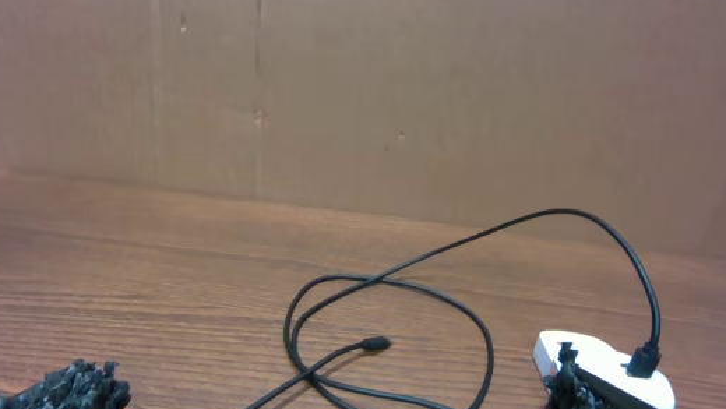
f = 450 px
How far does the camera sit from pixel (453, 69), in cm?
56.7 cm

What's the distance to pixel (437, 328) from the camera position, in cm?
41.4 cm

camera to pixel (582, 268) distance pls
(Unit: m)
0.553 m

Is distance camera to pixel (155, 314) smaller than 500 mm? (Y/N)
Y

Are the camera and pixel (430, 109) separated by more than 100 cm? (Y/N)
N

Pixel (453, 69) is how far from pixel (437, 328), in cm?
32.0 cm

